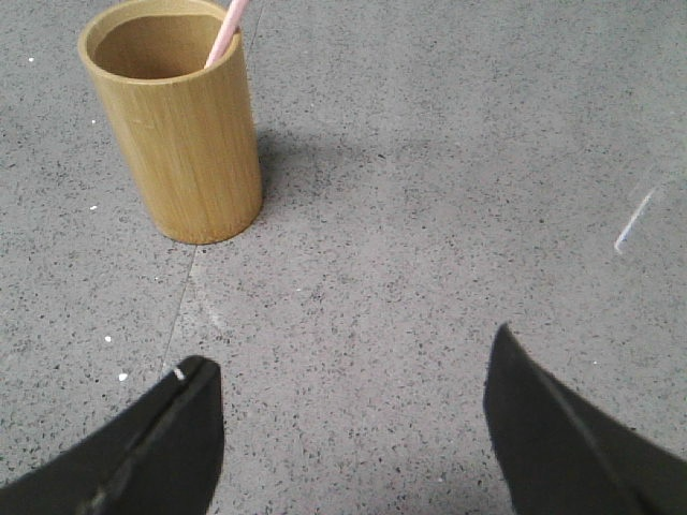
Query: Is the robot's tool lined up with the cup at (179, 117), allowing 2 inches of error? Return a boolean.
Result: false
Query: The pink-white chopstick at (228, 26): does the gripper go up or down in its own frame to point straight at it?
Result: up
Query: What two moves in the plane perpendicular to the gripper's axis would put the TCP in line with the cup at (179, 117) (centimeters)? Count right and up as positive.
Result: -8.6, 3.7
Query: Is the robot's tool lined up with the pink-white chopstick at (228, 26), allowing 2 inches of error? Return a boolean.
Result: false
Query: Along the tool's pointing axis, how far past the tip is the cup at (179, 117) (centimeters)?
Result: 17.6
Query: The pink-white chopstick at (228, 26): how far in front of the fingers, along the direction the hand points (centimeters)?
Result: 19.7
